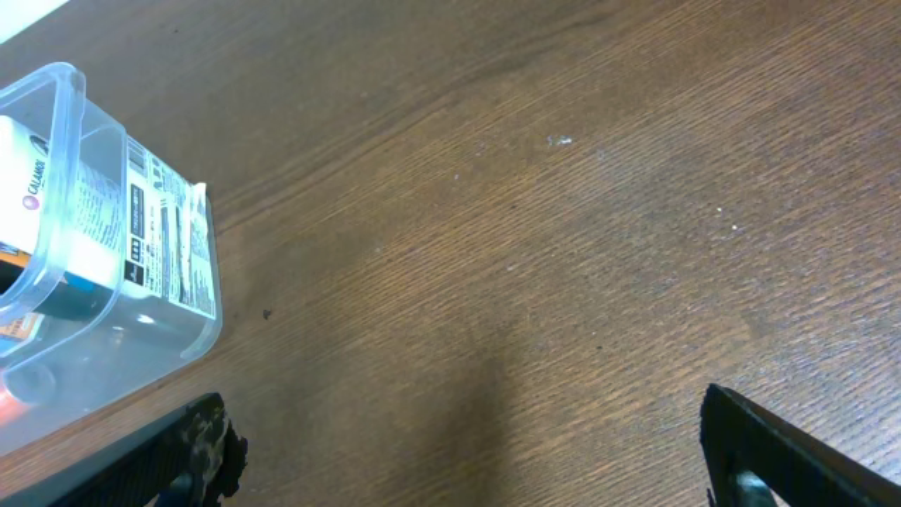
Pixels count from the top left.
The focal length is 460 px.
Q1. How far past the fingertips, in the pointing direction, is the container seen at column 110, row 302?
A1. Approximately 0.09 meters

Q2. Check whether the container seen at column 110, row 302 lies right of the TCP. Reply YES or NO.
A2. NO

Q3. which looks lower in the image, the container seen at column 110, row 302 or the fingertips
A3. The fingertips

